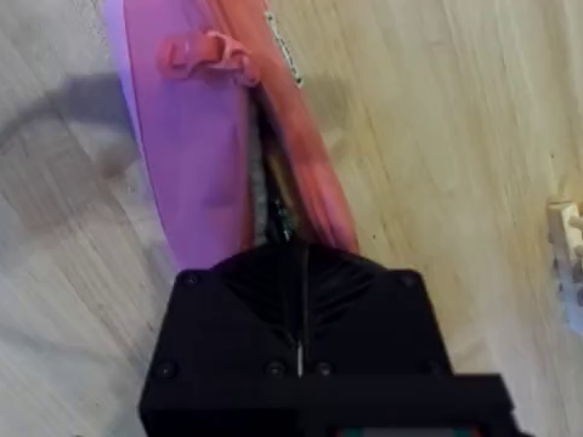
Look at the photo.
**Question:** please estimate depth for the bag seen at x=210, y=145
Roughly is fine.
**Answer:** Roughly 8 inches

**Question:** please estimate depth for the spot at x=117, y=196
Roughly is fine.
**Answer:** Roughly 10 inches

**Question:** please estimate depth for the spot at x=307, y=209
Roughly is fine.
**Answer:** Roughly 7 inches

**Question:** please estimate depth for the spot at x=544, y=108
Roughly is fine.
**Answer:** Roughly 13 inches

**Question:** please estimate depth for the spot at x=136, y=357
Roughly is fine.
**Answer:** Roughly 11 inches

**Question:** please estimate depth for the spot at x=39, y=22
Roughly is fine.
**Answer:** Roughly 8 inches

